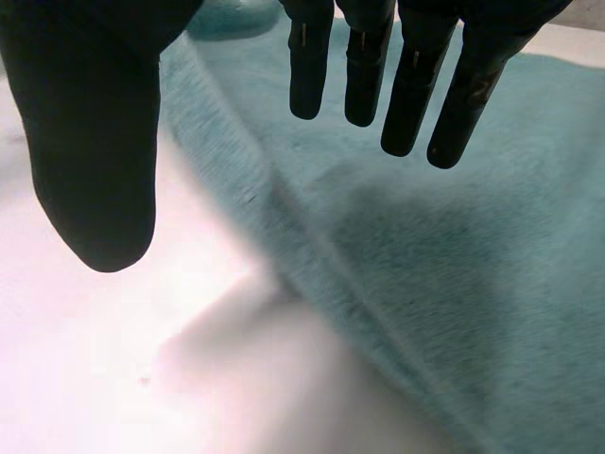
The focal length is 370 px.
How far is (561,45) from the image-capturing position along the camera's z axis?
50.8 centimetres

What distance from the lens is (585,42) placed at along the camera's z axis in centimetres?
51.6
